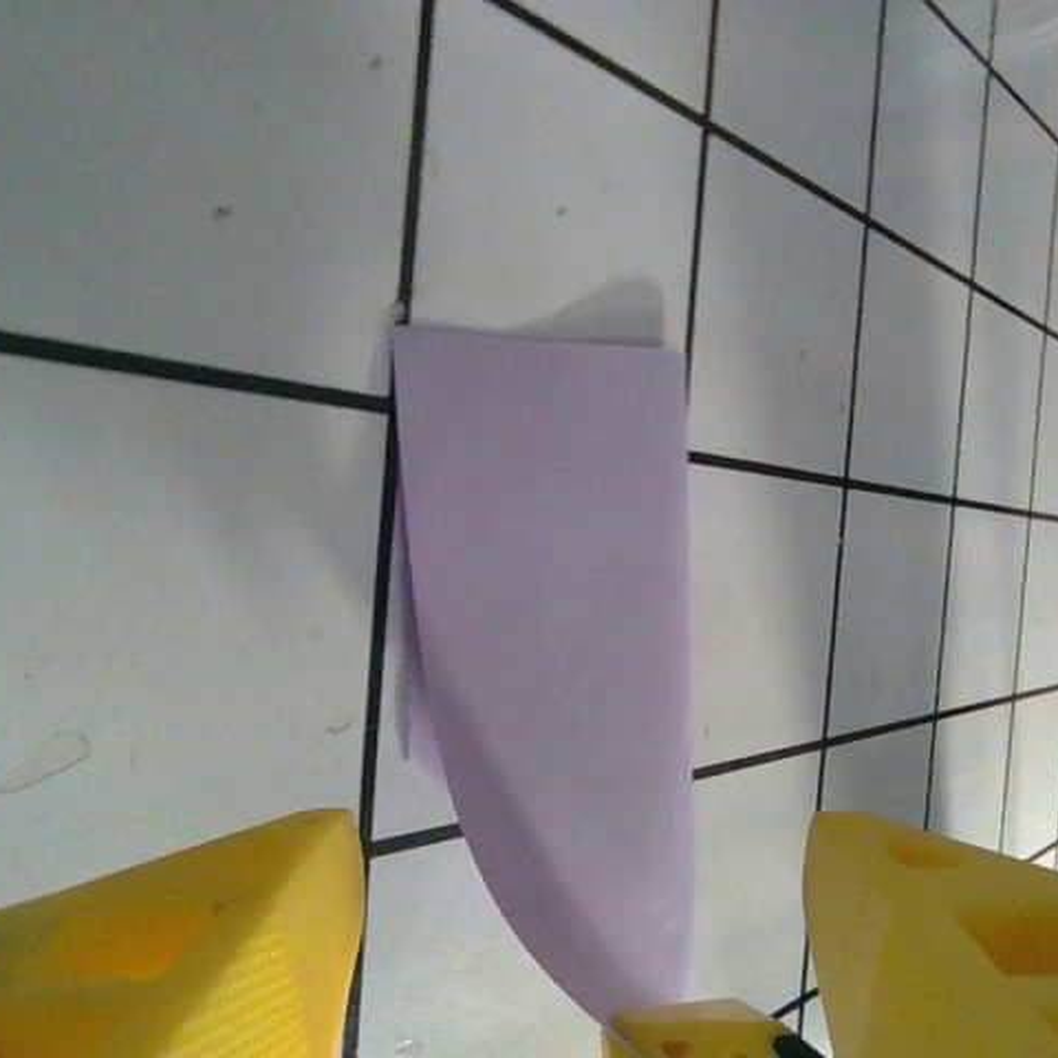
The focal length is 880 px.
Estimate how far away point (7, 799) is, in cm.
14.7
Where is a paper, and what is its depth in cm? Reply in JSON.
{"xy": [543, 461], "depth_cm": 22.5}
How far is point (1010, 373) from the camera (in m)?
0.44
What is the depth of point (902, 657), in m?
0.37
